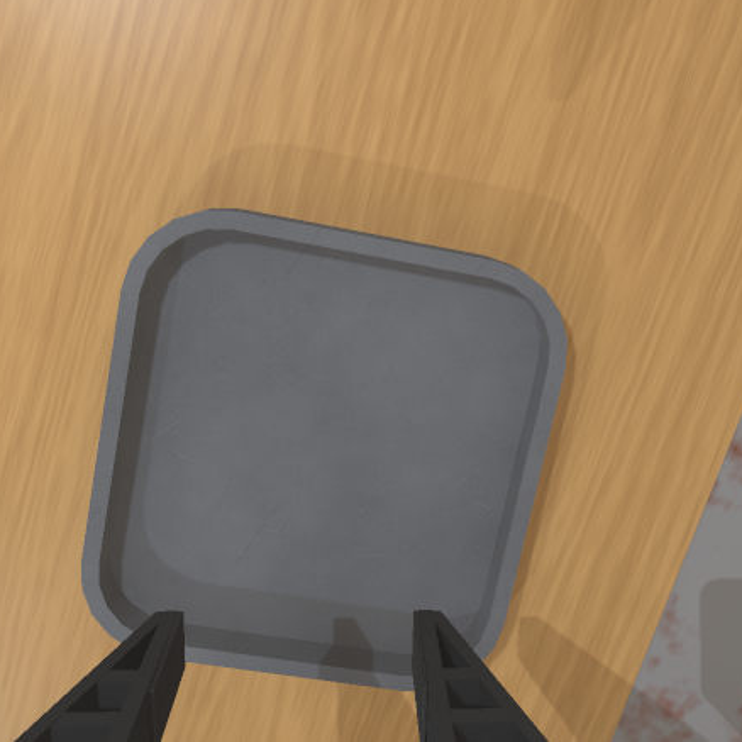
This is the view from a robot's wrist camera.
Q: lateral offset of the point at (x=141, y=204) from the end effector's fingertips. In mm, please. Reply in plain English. Something like 52 millimetres to the left.
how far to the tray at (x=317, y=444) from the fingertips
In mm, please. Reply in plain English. 84 millimetres, roughly.
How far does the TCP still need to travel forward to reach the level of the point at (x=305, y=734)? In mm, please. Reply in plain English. Something like 84 millimetres.
